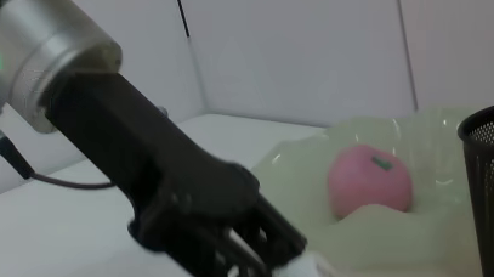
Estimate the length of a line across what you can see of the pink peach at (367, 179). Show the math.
Actual span ~ 6.0 cm
Endpoints: (328, 184), (410, 175)
Span in the image = sqrt((410 - 328)**2 + (184 - 175)**2) = 82 px
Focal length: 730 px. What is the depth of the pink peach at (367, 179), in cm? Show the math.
Distance = focal length * actual span / span in the image = 730 * 6.0 / 82 = 53.4 cm
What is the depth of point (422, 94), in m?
0.695
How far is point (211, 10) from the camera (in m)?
0.964
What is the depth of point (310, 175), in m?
0.597
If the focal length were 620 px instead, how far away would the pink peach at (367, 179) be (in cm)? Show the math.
Distance = focal length * actual span / span in the image = 620 * 6.0 / 82 = 45.4 cm
